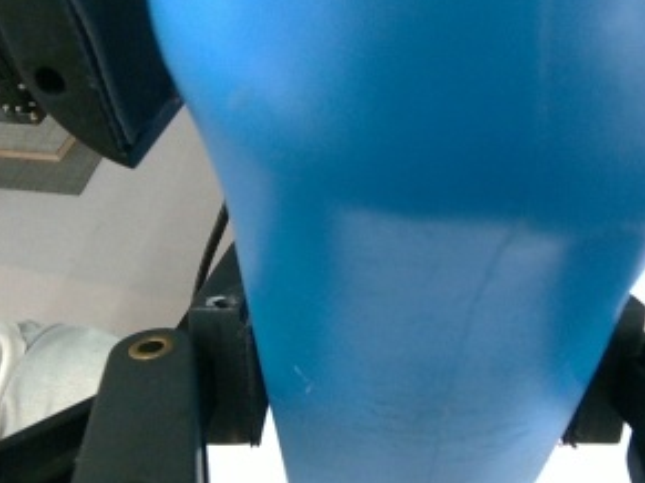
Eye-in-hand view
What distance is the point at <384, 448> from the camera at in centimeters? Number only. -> 7.4
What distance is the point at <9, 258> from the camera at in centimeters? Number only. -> 119.5
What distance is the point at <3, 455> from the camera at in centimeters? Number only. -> 6.3
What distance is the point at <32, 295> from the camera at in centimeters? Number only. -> 113.5
